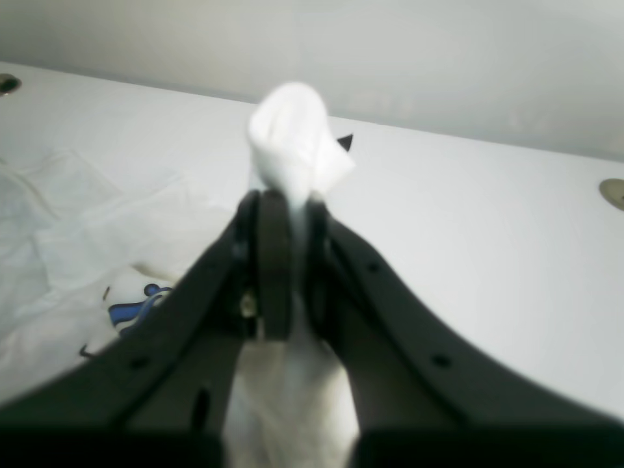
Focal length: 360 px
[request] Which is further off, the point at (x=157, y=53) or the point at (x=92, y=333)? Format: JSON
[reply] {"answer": "point at (x=157, y=53)"}
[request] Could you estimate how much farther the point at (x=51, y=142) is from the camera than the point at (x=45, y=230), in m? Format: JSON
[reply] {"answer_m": 0.098}
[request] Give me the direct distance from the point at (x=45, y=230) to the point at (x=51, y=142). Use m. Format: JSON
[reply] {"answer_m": 0.168}
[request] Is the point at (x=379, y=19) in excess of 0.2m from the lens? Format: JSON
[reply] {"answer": true}
